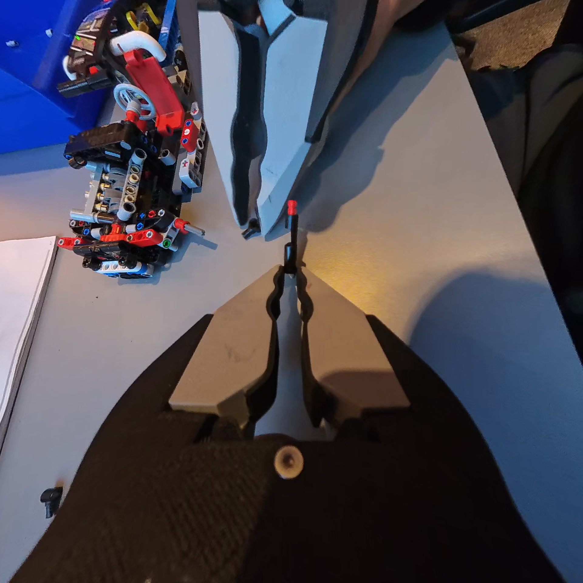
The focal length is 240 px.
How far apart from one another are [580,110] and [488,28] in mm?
1209

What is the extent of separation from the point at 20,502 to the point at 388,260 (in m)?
0.295

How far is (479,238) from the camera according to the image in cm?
13.5

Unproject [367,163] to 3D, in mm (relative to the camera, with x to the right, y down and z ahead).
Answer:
(51, -85, 163)

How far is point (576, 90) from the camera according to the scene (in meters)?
0.219

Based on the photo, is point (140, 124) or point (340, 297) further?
point (140, 124)

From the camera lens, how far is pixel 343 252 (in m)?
0.153

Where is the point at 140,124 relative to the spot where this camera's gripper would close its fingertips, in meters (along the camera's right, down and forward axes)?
(-0.118, -0.115, 0.039)

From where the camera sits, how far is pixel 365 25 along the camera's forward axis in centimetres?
9.3

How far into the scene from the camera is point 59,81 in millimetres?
204

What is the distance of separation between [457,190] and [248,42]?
13.4cm

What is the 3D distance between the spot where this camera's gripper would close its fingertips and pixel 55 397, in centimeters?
20.2

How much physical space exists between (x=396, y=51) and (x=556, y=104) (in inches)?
6.78

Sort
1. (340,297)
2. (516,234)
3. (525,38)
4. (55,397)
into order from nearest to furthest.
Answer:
1. (340,297)
2. (516,234)
3. (55,397)
4. (525,38)

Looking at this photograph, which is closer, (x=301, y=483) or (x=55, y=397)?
(x=301, y=483)

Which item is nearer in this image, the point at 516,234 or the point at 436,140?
the point at 516,234

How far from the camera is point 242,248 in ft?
0.567

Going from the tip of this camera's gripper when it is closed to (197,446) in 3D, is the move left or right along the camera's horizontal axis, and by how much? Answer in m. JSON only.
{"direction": "left", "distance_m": 0.020}

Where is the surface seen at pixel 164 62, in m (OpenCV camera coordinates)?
(-0.089, -0.160, 0.171)

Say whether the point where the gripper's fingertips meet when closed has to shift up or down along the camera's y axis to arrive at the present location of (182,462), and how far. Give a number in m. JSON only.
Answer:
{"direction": "down", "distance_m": 0.050}

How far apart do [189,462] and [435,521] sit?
47mm

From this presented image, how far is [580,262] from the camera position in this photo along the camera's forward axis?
0.518 ft

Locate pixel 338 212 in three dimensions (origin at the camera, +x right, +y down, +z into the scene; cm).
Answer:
(3.1, -5.2, 16.1)

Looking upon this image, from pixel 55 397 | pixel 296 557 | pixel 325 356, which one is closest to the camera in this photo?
pixel 296 557

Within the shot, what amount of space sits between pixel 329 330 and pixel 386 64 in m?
0.208

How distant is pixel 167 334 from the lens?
17.1cm

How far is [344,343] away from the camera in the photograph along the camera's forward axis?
8.3 cm
